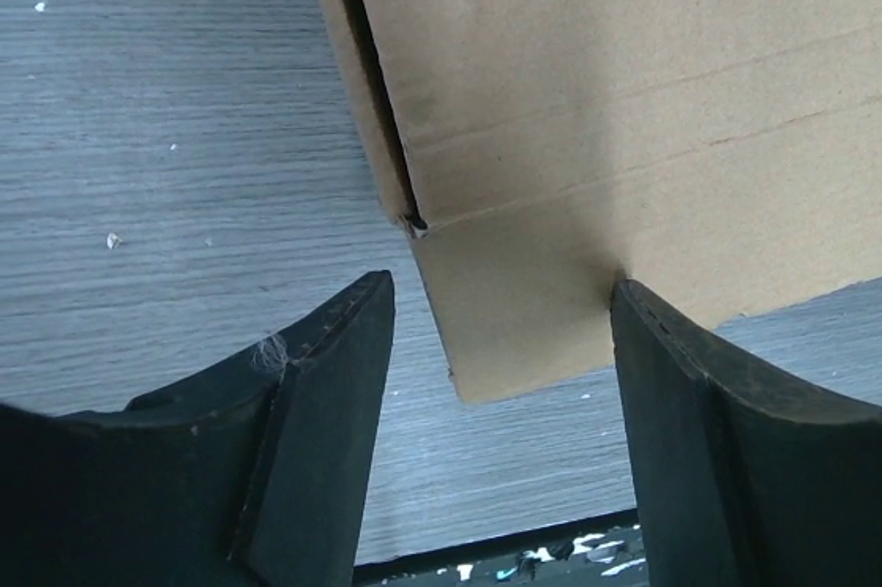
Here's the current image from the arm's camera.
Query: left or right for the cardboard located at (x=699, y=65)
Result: Pretty sure it's right.
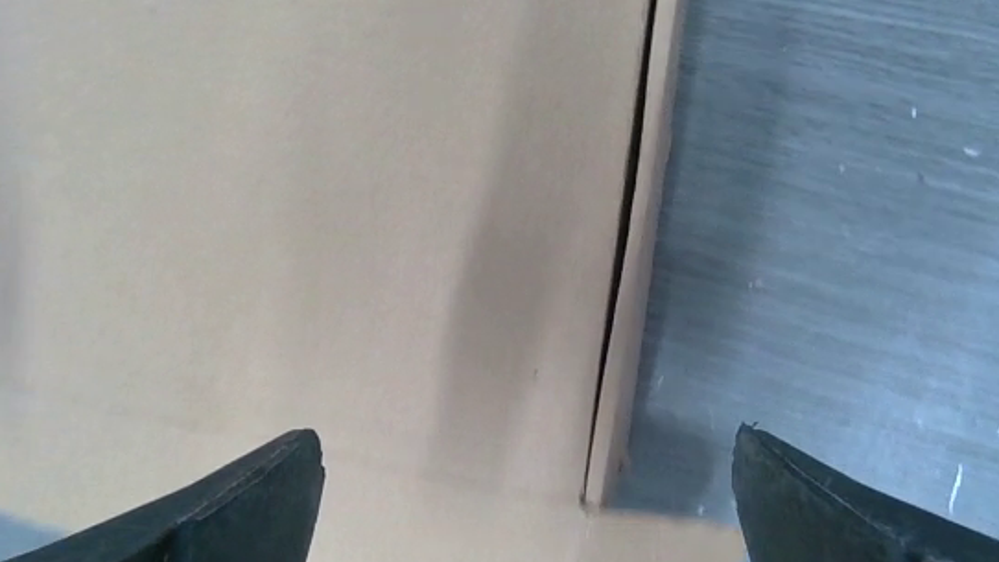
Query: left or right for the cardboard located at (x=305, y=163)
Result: Pretty sure it's left.
